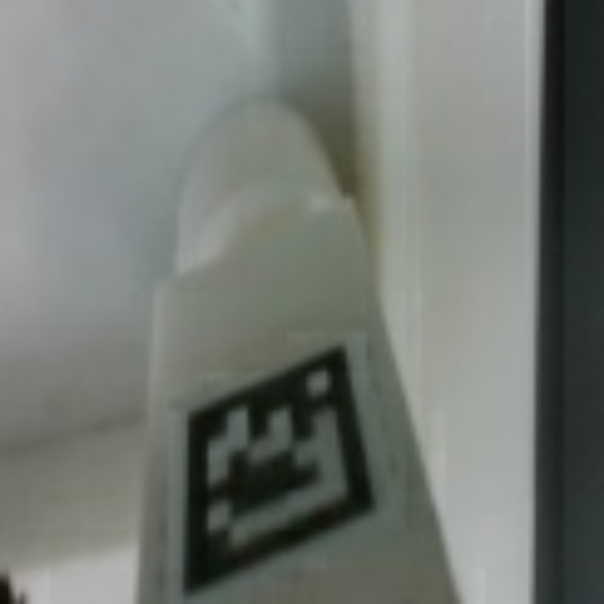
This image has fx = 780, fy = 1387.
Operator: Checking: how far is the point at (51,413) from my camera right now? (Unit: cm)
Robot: about 16.2 cm
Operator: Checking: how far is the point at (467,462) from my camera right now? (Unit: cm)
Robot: about 14.6 cm
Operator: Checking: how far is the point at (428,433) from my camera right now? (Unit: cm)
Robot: about 14.4 cm
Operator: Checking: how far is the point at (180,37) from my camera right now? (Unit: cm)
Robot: about 14.6 cm
